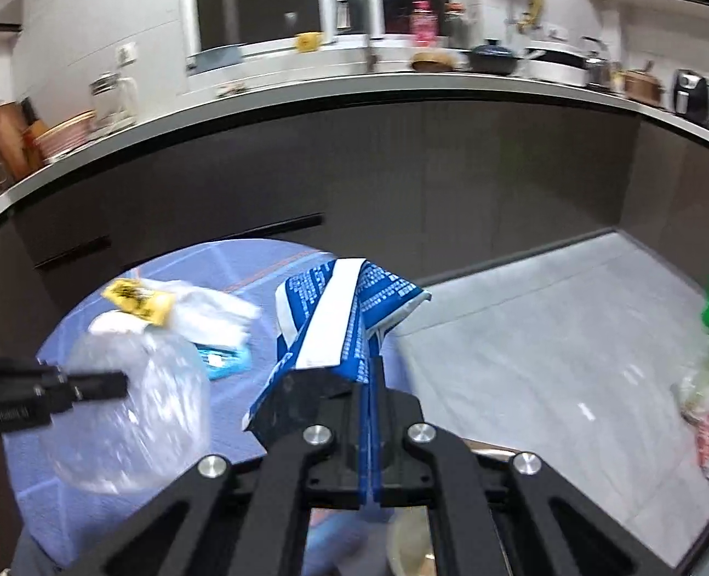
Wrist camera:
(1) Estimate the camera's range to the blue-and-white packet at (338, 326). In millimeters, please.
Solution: 118 mm
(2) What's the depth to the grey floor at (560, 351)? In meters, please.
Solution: 0.987 m
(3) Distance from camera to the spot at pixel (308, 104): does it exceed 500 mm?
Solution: yes
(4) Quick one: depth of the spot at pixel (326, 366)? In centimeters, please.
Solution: 10.1 cm
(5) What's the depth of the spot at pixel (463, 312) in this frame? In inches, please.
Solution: 47.1 in
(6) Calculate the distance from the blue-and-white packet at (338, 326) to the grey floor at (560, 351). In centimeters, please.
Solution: 114.1 cm
